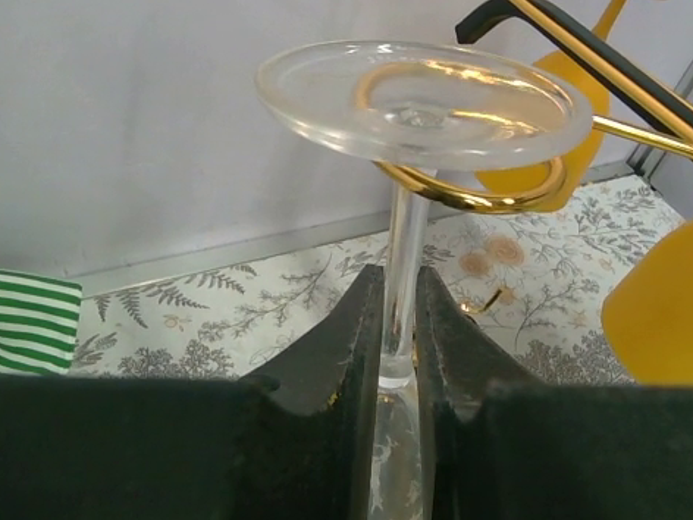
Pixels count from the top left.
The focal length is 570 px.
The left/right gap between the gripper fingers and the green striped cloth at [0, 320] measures 24.3 cm to the left.
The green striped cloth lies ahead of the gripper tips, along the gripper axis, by 8.7 cm.
